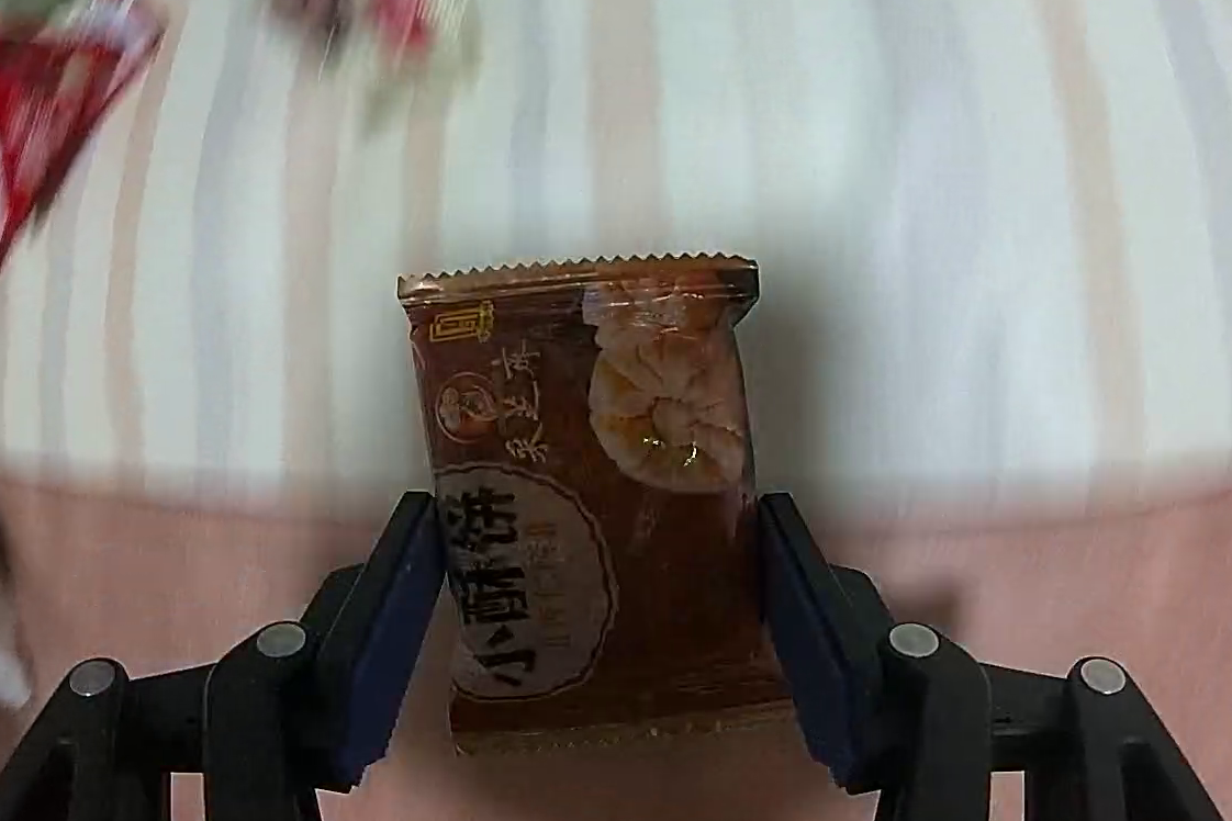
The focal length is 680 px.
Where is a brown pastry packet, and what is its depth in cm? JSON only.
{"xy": [584, 393], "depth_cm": 11.0}
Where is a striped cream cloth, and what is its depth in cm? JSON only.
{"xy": [1029, 71], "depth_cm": 11.7}
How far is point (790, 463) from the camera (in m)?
0.124
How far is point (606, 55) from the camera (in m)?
0.138
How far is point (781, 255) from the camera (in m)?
0.127
